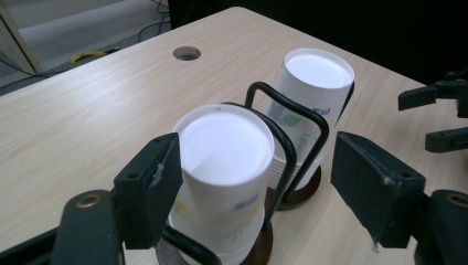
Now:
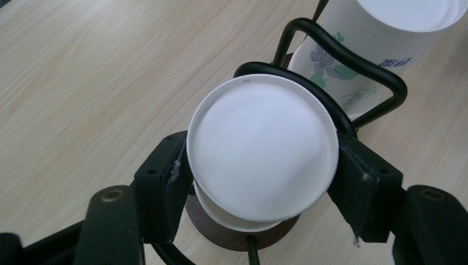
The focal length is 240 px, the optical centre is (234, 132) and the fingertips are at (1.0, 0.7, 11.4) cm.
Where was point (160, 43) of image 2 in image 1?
[156, 115]
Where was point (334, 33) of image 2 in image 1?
[281, 93]
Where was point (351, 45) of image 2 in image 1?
[291, 98]
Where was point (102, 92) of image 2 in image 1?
[98, 147]
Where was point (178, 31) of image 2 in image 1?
[172, 108]
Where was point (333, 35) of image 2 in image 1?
[280, 93]
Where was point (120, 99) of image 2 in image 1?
[113, 154]
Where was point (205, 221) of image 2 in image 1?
out of view
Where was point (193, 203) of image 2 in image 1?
[164, 247]
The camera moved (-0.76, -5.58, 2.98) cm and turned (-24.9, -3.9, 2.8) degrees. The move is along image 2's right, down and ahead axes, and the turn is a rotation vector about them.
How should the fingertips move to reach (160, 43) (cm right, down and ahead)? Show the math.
Same point in image 1: (156, 115)
Lens distortion: small
Without the rotation = (156, 115) rotated by (24.9, 3.9, -2.8) degrees = (161, 5)
Disparity in y = 5 - 43 = -38 px
Pixels from centre = 5 - 132 = -127 px
Depth = (focal length · move down - pixels from centre · move ahead) / disparity = (240 · (-5.58) - (-127) · 2.98) / (-38) = (-1339.2 - (-378.46)) / (-38) = -960.74 / (-38) = 25.3 cm
Right of the camera = (x - centre x) · depth / focal length = (160 - 234) · 25.3 / 240 = -7.8 cm
Down from the camera = (y - centre y) · depth / focal length = (43 - 132) · 25.3 / 240 = -9.4 cm
Offset = (right, down, depth) - fingertips = (-7.8, -9.4, 25.3) - (1.0, 0.7, 11.4) = (-8.8, -10.1, 13.9) cm
Between the fingers? no
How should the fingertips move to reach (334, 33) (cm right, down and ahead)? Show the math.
Same point in image 1: (281, 93)
Lens distortion: small
Without the rotation = (281, 93) rotated by (24.9, 3.9, -2.8) degrees = (304, -36)
Disparity in y = -36 - 33 = -69 px
Pixels from centre = -36 - 132 = -168 px
Depth = (focal length · move down - pixels from centre · move ahead) / disparity = (240 · (-5.58) - (-168) · 2.98) / (-69) = (-1339.2 - (-500.64)) / (-69) = -838.56 / (-69) = 12.2 cm
Right of the camera = (x - centre x) · depth / focal length = (334 - 234) · 12.2 / 240 = 5.1 cm
Down from the camera = (y - centre y) · depth / focal length = (33 - 132) · 12.2 / 240 = -5.0 cm
Offset = (right, down, depth) - fingertips = (5.1, -5.0, 12.2) - (1.0, 0.7, 11.4) = (4.1, -5.7, 0.8) cm
Between the fingers? no
